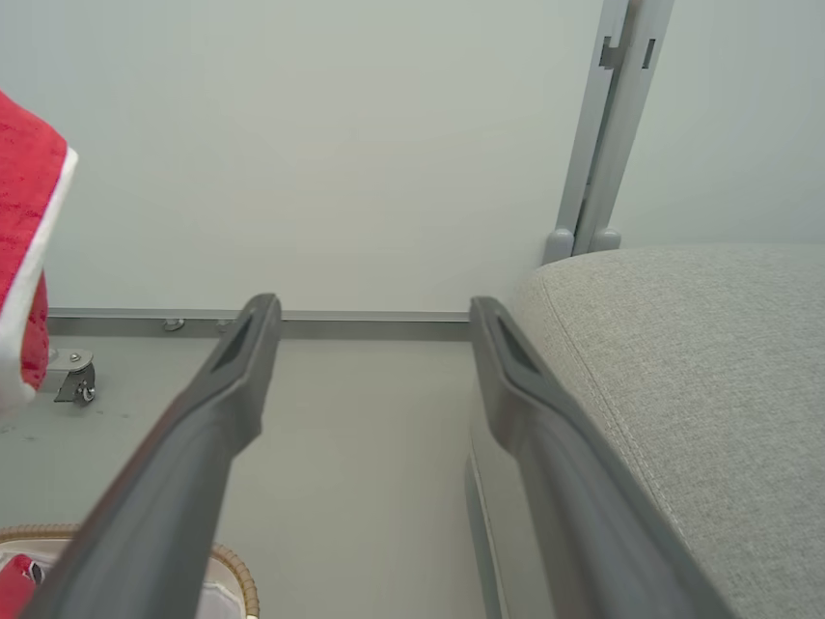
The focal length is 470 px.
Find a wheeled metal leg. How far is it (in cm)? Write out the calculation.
Position in the image: (72, 374)
Endpoints: (67, 401), (77, 350)
Span in the image = sqrt((77 - 67)^2 + (401 - 350)^2) = 52 px
Physical span ≈ 7.7 cm
Depth = focal length * physical span / span in the image = 470 * 7.7 / 52 = 69.6 cm
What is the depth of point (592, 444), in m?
0.071
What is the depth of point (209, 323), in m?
0.914
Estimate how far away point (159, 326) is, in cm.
90.7
